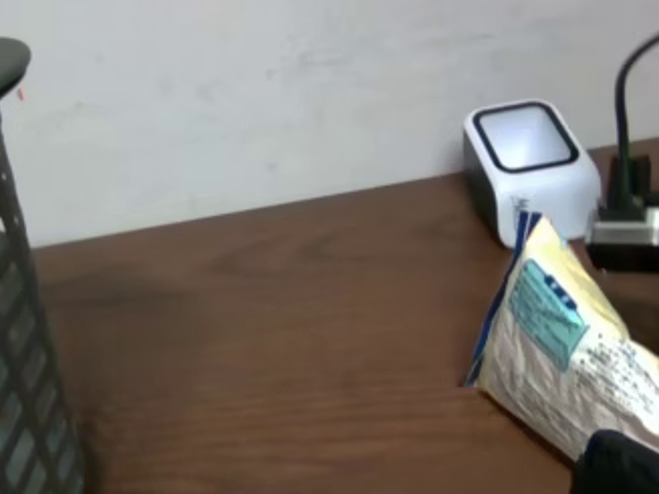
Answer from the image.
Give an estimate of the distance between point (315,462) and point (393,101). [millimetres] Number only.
382
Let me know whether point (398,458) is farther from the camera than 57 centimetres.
no
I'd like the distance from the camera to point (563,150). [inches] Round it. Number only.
23
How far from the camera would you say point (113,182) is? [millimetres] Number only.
660
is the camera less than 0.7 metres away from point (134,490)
yes
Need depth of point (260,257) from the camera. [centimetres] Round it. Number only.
62
